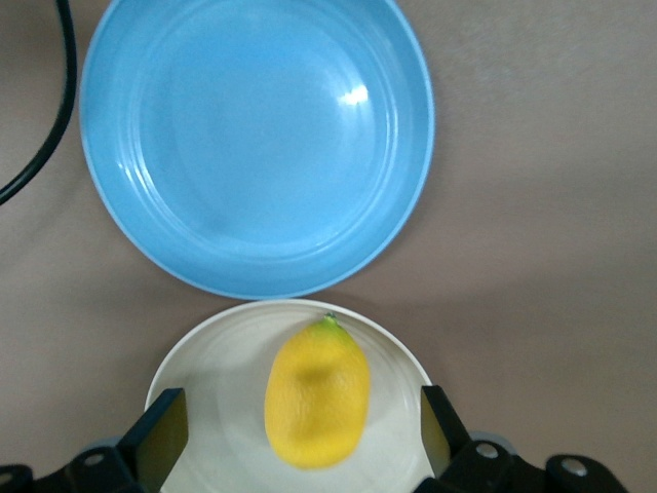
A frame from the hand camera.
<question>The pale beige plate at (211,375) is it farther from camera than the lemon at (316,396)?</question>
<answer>Yes.</answer>
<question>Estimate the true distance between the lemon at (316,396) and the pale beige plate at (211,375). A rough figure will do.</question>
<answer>About 4 in.</answer>
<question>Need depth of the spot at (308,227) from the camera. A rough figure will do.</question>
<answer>About 10 in.</answer>
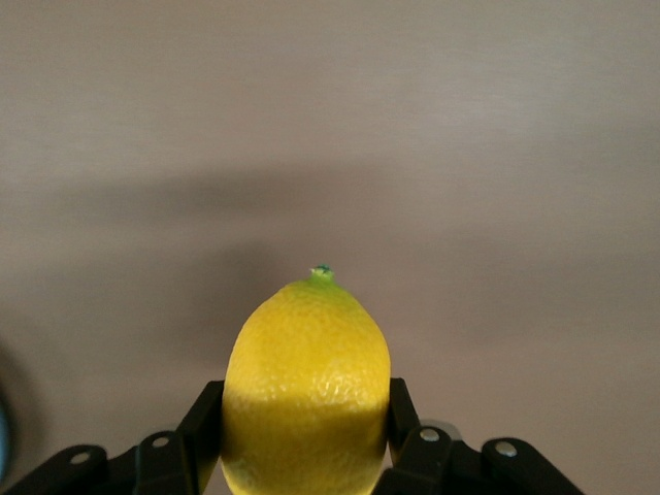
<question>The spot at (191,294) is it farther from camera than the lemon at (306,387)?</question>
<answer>Yes.</answer>
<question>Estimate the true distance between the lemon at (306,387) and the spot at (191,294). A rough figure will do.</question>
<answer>About 8 in.</answer>
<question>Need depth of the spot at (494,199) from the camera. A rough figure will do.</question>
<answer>About 10 in.</answer>
